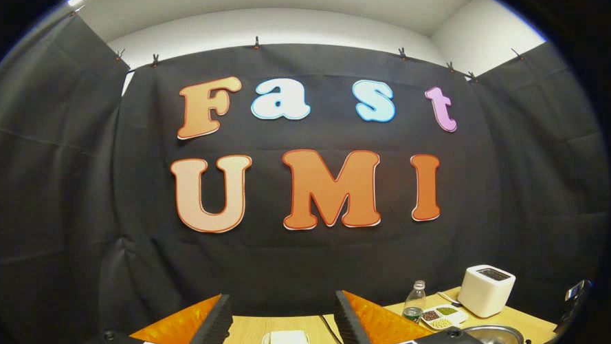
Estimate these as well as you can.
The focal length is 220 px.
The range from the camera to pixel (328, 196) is 76.2 centimeters.
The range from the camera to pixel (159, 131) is 76.4 centimeters.
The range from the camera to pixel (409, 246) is 77.7 centimeters.
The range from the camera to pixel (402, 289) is 73.7 centimeters.
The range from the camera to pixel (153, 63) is 81.4 centimeters.
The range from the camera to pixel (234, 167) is 75.4 centimeters.
